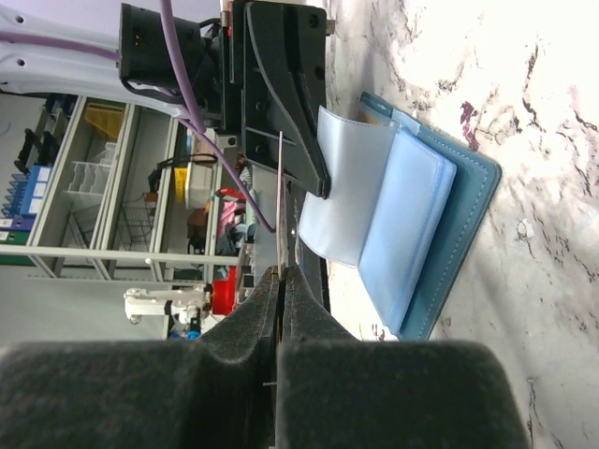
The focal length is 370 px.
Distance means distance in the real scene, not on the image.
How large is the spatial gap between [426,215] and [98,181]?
2.549m

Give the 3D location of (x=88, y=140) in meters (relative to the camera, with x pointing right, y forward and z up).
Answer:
(-1.487, 2.523, 0.600)

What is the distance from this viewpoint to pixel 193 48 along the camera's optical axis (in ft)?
0.931

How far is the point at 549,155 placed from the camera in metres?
0.117

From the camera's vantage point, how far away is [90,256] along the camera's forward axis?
2026 millimetres

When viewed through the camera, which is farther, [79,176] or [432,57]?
[79,176]

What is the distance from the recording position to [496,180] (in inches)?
5.36

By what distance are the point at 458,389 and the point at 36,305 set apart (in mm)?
3036

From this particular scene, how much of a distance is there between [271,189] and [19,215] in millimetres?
2081

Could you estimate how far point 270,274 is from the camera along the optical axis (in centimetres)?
13.2

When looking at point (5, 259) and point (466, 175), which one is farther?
point (5, 259)

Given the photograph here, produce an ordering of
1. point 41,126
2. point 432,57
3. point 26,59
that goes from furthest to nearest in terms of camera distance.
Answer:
point 41,126
point 26,59
point 432,57

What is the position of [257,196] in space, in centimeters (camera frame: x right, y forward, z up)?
(-11.0, 90.3, 7.4)

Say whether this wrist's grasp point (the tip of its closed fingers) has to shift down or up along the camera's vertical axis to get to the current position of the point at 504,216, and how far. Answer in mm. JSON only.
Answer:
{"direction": "up", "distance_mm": 23}

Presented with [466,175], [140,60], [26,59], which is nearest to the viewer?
[466,175]

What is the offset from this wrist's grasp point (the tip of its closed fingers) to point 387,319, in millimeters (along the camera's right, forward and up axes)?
(50, 43, -29)

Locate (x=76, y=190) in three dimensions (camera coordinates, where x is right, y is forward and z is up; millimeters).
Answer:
(-1410, 2265, 230)

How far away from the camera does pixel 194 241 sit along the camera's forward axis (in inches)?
95.79

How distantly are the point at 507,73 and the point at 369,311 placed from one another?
0.527 feet

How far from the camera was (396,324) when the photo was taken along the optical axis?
0.186 meters

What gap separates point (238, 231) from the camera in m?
2.257

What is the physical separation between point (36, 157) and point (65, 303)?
38.64 inches

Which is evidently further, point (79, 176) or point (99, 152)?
point (99, 152)

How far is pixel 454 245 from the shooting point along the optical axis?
154 mm

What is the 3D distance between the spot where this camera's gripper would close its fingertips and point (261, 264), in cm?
64.7

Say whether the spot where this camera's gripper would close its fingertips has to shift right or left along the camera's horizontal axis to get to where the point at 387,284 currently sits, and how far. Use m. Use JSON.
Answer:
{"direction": "right", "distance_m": 0.051}

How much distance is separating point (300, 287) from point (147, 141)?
2826 mm
